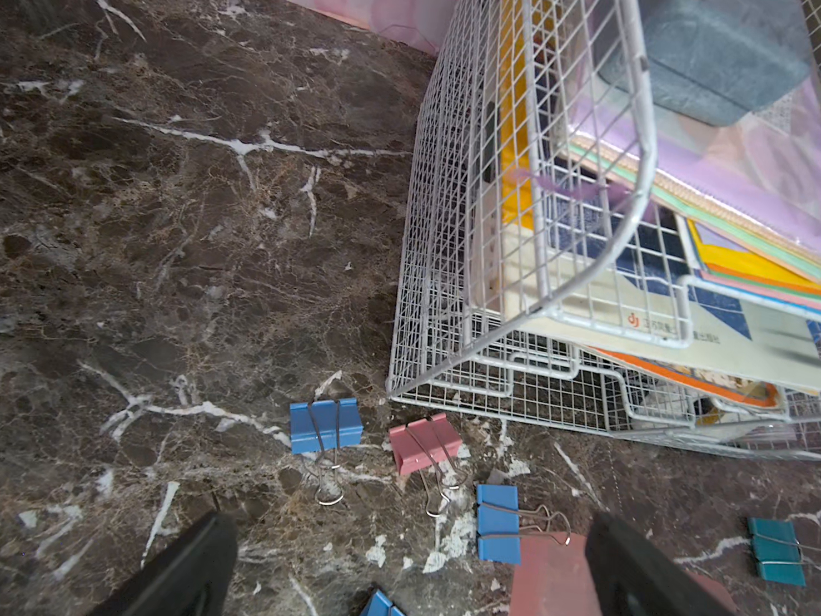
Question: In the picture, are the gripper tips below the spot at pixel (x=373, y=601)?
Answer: No.

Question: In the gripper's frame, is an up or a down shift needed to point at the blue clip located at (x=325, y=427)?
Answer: The gripper should go down.

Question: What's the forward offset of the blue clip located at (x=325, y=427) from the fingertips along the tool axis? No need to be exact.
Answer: About 0.14 meters along the axis.

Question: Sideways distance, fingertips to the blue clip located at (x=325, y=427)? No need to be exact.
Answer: 0.06 meters left, more or less.

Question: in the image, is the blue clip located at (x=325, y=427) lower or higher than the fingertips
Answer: The blue clip located at (x=325, y=427) is higher in the image.

